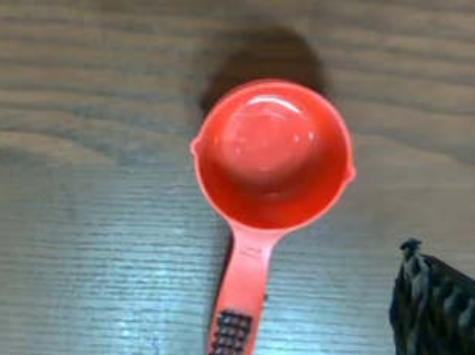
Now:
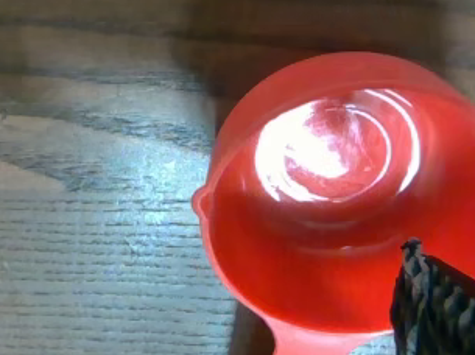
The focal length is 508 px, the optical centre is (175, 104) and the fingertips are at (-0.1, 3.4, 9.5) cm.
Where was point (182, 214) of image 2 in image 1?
[183, 180]
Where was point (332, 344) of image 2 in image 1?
[264, 238]
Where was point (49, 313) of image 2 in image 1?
[99, 248]
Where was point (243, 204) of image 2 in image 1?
[216, 159]
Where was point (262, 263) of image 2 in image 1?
[227, 196]
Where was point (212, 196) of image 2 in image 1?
[200, 145]
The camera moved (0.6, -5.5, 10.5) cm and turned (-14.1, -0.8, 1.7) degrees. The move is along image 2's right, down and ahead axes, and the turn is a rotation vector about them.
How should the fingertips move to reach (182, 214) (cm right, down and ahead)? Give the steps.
Match in image 1: (183, 180)
Lens distortion: small
Corrected for the turn = (183, 180) rotated by (14.1, 0.8, -1.7) degrees = (190, 54)
Disparity in y = 54 - 214 = -160 px
Pixels from centre = 54 - 104 = -50 px
Depth = (focal length * move down - pixels from centre * move ahead) / disparity = (508 * (-5.5) - (-50) * 10.5) / (-160) = (-2794 - (-525)) / (-160) = -2269 / (-160) = 14.2 cm
Right of the camera = (x - centre x) * depth / focal length = (182 - 175) * 14.2 / 508 = 0.2 cm
Down from the camera = (y - centre y) * depth / focal length = (214 - 104) * 14.2 / 508 = 3.1 cm
From the fingertips = (right, down, depth) - fingertips = (0.2, 3.1, 14.2) - (-0.1, 3.4, 9.5) = (0.3, -0.3, 4.7) cm
Between the fingers? no
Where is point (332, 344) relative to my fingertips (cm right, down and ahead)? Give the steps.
Match in image 1: (264, 238)
Lens distortion: small
Corrected for the turn = (264, 238) rotated by (14.1, 0.8, -1.7) degrees = (270, 107)
Disparity in y = 107 - 344 = -237 px
Pixels from centre = 107 - 104 = 3 px
Depth = (focal length * move down - pixels from centre * move ahead) / disparity = (508 * (-5.5) - 3 * 10.5) / (-237) = (-2794 - 31.5) / (-237) = -2825.5 / (-237) = 11.9 cm
Right of the camera = (x - centre x) * depth / focal length = (332 - 175) * 11.9 / 508 = 3.7 cm
Down from the camera = (y - centre y) * depth / focal length = (344 - 104) * 11.9 / 508 = 5.6 cm
From the fingertips = (right, down, depth) - fingertips = (3.7, 5.6, 11.9) - (-0.1, 3.4, 9.5) = (3.8, 2.2, 2.4) cm
Between the fingers? no
